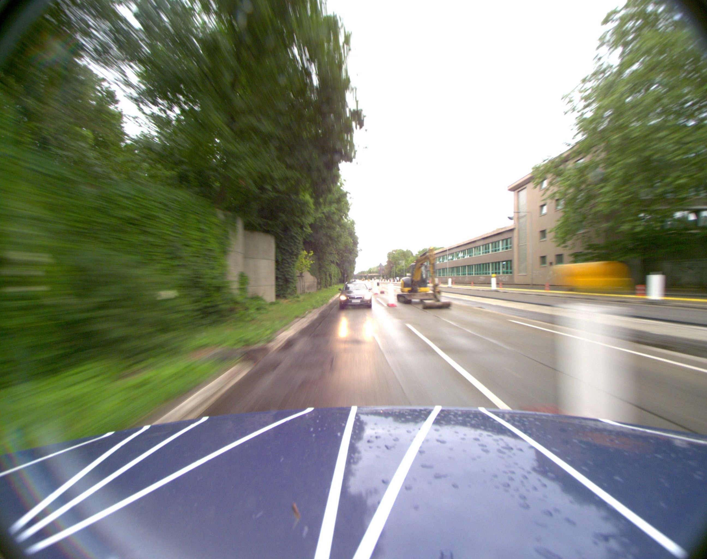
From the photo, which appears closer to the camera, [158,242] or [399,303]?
[158,242]

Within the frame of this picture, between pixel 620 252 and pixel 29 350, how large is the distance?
1398 inches

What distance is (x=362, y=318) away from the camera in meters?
10.8

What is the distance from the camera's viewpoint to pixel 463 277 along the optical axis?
205ft

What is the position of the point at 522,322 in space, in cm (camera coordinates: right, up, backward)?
(581, -139, -863)

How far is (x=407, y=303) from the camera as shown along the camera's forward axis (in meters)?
15.0

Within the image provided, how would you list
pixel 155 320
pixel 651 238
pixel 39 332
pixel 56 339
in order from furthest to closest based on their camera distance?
pixel 651 238, pixel 155 320, pixel 56 339, pixel 39 332

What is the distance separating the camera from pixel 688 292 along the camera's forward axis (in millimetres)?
18398

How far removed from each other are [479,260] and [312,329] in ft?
177

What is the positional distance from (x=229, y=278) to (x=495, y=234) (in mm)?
50938

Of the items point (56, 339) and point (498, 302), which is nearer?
point (56, 339)

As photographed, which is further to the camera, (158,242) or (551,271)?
(551,271)

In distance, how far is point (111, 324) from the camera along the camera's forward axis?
4.43 metres

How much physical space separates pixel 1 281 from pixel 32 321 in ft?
2.39

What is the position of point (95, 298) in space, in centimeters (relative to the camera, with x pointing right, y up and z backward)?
(-536, -33, -513)

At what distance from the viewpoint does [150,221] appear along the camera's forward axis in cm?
716

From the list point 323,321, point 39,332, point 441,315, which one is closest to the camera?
point 39,332

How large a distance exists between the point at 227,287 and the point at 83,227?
3.48 meters

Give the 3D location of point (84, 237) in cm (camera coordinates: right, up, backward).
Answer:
(-672, 112, -618)

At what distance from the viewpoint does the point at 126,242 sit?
678 centimetres

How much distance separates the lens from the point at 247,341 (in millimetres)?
5901

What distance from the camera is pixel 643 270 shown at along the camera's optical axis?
24774 mm

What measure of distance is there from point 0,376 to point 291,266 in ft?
48.6
